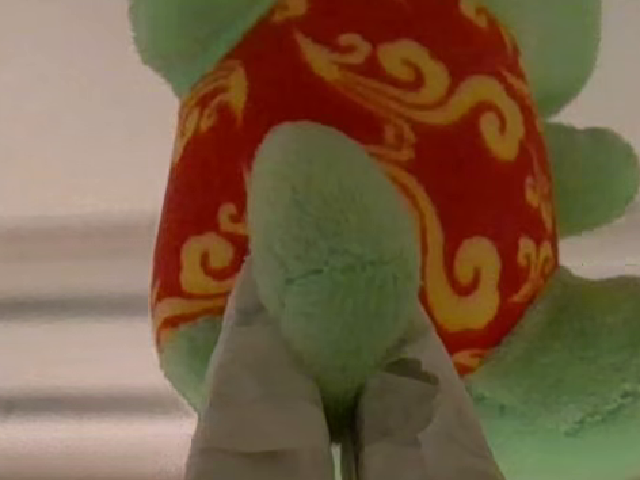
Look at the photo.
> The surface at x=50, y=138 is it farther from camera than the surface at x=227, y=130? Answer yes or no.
yes
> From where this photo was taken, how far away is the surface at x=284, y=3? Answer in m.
0.149 metres
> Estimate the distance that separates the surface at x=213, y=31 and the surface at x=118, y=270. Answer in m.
0.200 metres
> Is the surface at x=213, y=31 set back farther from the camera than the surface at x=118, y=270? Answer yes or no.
no
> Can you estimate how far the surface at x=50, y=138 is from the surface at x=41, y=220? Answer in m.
0.031 metres
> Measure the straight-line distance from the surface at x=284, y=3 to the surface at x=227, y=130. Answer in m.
0.026 metres
